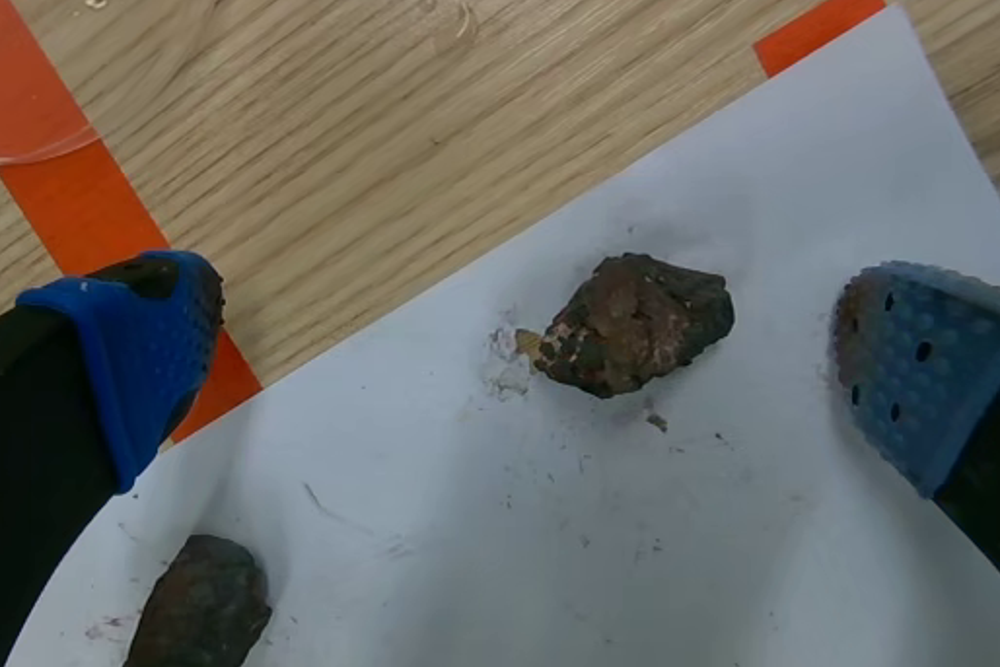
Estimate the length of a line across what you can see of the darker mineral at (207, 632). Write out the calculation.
True span ≈ 1.9 cm
Edge pixels: (149, 603), (248, 652)
Apparent span = √((248 - 149)² + (652 - 603)²) = 110 px
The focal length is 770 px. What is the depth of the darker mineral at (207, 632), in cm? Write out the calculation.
Distance = focal length · true span / apparent span = 770 · 1.9 / 110 = 13.3 cm
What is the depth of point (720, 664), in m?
0.13
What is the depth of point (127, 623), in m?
0.14
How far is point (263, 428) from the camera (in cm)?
13.3
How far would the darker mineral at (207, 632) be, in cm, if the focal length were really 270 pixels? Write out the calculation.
Distance = focal length · true span / apparent span = 270 · 1.9 / 110 = 4.7 cm
